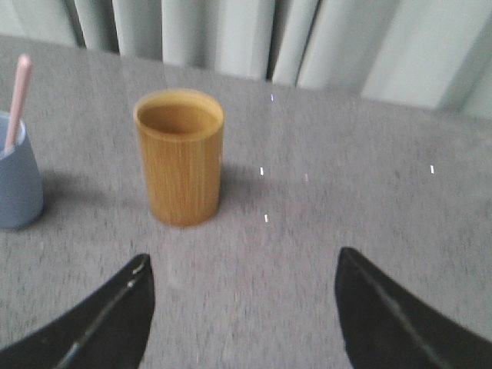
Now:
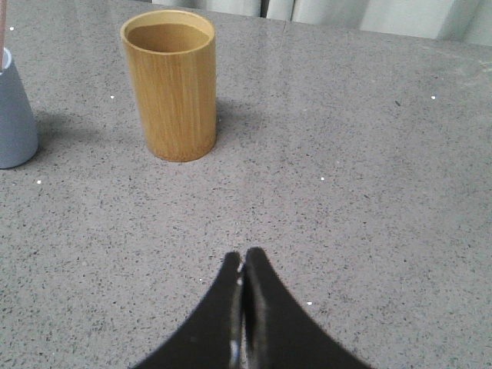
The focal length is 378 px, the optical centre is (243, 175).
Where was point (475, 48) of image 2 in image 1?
[472, 119]
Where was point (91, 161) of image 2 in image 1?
[94, 224]
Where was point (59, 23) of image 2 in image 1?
[73, 80]
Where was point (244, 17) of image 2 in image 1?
[251, 80]
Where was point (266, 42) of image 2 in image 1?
[270, 106]
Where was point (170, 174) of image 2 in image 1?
[171, 240]
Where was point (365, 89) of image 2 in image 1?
[365, 158]
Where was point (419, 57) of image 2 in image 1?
[417, 127]
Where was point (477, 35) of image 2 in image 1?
[474, 106]
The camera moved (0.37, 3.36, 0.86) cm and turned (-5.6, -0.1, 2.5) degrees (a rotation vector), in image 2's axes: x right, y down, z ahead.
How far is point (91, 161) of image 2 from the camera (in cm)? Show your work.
Same point in image 1: (94, 224)
Lens distortion: small
Without the rotation = (94, 224) rotated by (5.6, 0.1, -2.5) degrees = (98, 193)
Parallax in y = 193 − 161 = 32 px
Pixels from centre = 193 − 175 = 18 px
Depth = (focal length × move down − pixels from centre × move ahead) / parallax = (378 × 3.36 − 18 × 0.86) / 32 = (1270.08 − 15.48) / 32 = 1254.6 / 32 = 39.2 cm
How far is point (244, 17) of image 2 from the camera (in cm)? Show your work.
Same point in image 1: (251, 80)
Lens distortion: small
Without the rotation = (251, 80) rotated by (5.6, 0.1, -2.5) degrees = (247, 39)
Parallax in y = 39 − 17 = 22 px
Pixels from centre = 39 − 175 = -136 px
Depth = (focal length × move down − pixels from centre × move ahead) / parallax = (378 × 3.36 − (-136) × 0.86) / 22 = (1270.08 − (-116.96)) / 22 = 1387.04 / 22 = 63.0 cm
